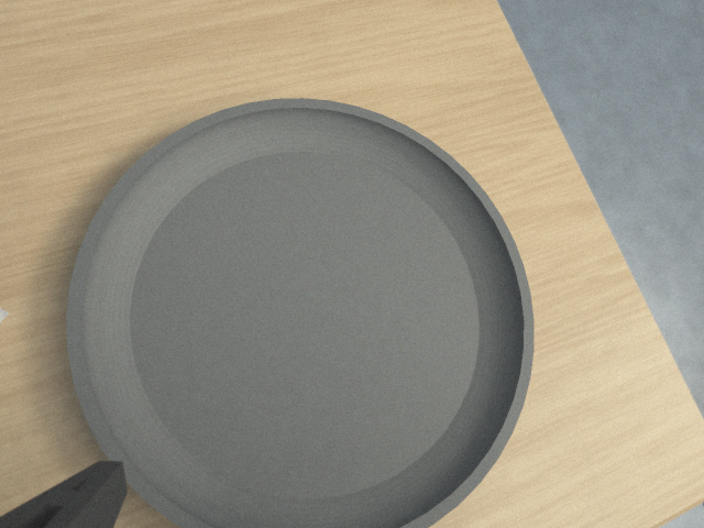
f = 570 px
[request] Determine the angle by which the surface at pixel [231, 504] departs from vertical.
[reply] Roughly 61 degrees
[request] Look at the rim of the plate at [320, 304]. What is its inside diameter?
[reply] Roughly 13 cm
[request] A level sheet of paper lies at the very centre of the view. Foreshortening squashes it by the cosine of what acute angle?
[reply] Roughly 21 degrees
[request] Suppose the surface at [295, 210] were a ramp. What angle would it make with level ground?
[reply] Roughly 0 degrees
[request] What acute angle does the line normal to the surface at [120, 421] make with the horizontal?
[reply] Roughly 50 degrees
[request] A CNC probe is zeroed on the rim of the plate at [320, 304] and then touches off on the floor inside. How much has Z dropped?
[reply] Roughly 1 cm
